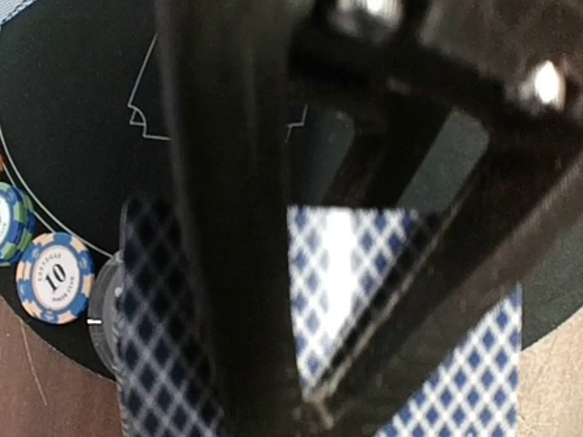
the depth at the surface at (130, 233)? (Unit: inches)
2.2 in
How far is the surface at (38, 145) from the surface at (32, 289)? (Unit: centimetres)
7.6 cm
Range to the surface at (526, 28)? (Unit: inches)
1.4 in
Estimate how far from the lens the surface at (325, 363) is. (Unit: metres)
0.058 m
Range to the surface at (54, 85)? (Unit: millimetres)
212 mm
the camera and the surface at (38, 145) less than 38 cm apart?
yes
